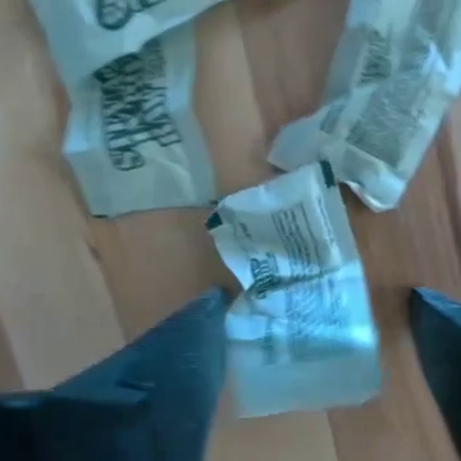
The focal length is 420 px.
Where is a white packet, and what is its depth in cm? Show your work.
Location: (302, 337)
Edge pixels: (277, 179), (312, 409)
Span in the image = sqrt((312 - 277)^2 + (409 - 179)^2) = 233 px
Real span: about 5.4 cm
Depth = focal length * real span / span in the image = 420 * 5.4 / 233 = 9.7 cm
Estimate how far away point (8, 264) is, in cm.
11.4
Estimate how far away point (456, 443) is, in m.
0.085
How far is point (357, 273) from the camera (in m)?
0.095
